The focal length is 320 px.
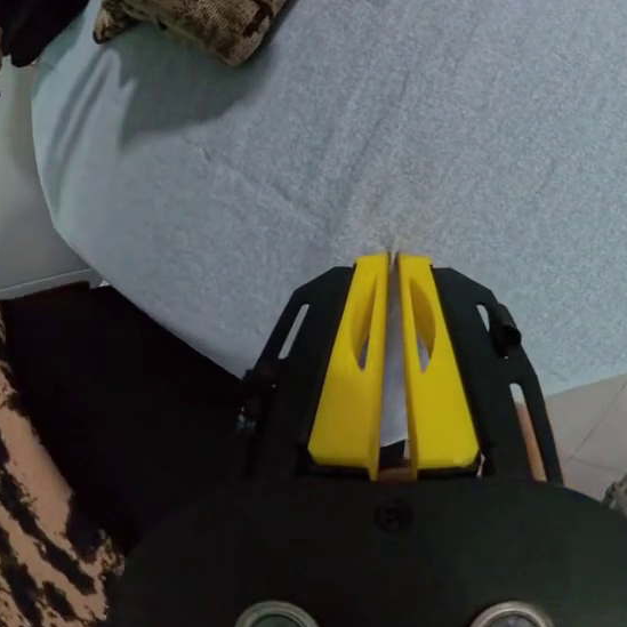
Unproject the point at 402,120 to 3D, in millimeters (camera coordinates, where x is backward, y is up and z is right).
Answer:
(-148, 104, 44)

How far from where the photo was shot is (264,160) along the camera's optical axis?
0.619 feet

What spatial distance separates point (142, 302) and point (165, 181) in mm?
113

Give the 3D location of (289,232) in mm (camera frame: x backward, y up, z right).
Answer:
(-197, 50, -16)

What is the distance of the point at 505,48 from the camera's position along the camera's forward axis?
0.11 metres

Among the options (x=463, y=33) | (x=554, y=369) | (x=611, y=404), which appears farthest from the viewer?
(x=611, y=404)

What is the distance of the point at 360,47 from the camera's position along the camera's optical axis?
143 millimetres

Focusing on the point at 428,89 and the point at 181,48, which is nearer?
the point at 428,89

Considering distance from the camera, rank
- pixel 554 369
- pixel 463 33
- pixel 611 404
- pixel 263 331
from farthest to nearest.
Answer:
1. pixel 611 404
2. pixel 263 331
3. pixel 554 369
4. pixel 463 33

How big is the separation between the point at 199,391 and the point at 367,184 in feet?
0.65

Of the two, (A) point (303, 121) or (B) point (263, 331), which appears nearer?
(A) point (303, 121)

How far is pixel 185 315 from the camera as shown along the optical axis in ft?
0.86

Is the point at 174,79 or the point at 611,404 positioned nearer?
the point at 174,79

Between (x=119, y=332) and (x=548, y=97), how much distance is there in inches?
14.07

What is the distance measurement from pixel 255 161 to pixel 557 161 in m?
0.18

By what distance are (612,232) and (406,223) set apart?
121 millimetres

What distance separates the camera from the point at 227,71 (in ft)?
0.59

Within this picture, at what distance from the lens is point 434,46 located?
126mm

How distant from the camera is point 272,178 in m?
0.19

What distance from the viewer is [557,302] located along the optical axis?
0.14 metres

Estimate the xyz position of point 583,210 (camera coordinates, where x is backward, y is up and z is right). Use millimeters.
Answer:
(-122, 53, 141)

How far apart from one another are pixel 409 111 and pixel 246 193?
0.375 ft

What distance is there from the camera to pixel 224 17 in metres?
0.13
